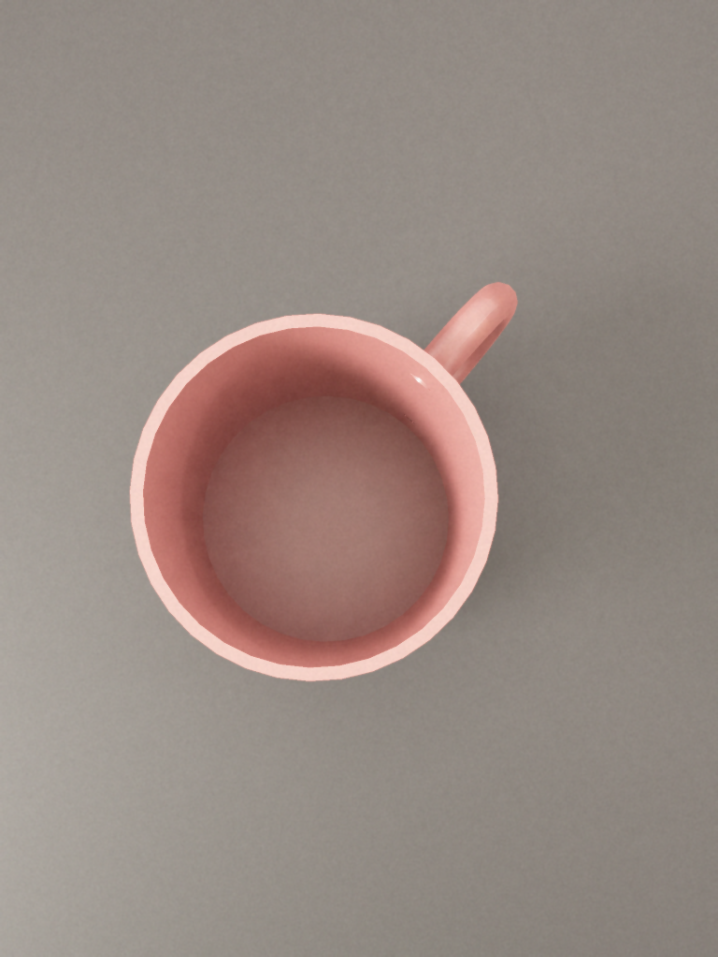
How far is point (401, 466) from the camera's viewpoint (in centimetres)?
39.1

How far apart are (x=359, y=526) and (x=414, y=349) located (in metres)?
0.117

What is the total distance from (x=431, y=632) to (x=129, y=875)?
6.55 inches

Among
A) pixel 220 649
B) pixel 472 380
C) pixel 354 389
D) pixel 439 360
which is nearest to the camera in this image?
pixel 220 649

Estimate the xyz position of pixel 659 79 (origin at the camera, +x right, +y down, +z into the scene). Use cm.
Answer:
(10.1, -13.4, 40.5)

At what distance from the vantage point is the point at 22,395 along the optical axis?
396 mm

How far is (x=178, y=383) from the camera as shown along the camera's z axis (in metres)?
0.282

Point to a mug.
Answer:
[320,490]

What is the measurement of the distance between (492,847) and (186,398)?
0.609 feet

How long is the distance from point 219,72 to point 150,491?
0.596 feet

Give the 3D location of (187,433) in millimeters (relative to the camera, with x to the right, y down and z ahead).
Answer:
(-45, -12, 319)

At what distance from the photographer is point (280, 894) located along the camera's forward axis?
38.4cm

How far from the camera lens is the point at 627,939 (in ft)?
1.256

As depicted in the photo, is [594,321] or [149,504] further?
[594,321]

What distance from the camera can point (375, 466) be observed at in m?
0.391

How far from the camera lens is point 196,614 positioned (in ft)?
0.941

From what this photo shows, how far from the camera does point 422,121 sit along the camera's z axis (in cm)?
40.4

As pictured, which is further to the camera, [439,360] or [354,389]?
[354,389]
